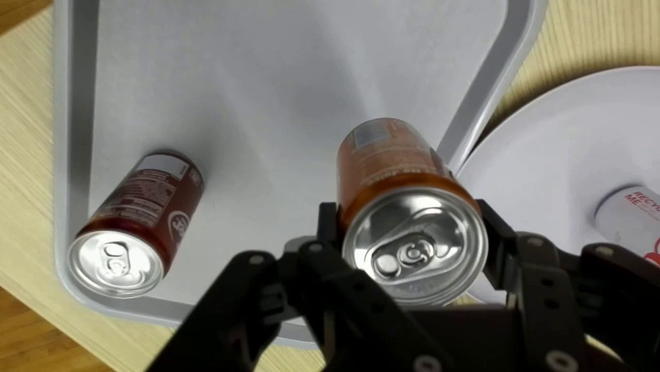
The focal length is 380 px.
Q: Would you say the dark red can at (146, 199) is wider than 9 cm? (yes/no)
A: No.
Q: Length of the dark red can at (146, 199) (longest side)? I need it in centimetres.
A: Approx. 11.3 cm.
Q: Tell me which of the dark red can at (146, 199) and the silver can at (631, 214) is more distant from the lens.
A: The silver can.
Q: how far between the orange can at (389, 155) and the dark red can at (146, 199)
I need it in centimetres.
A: Approx. 16.8 cm.
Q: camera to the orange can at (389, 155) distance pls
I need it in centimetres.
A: Approx. 16.1 cm.
